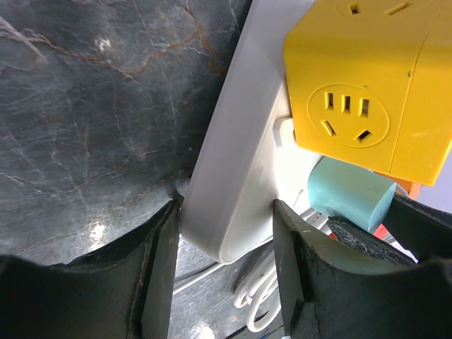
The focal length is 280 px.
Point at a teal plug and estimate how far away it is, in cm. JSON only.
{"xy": [347, 191], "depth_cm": 15.7}
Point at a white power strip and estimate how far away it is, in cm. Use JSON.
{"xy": [251, 164], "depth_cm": 11.8}
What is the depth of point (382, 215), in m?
0.172
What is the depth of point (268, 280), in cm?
24.2
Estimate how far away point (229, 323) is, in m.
0.310
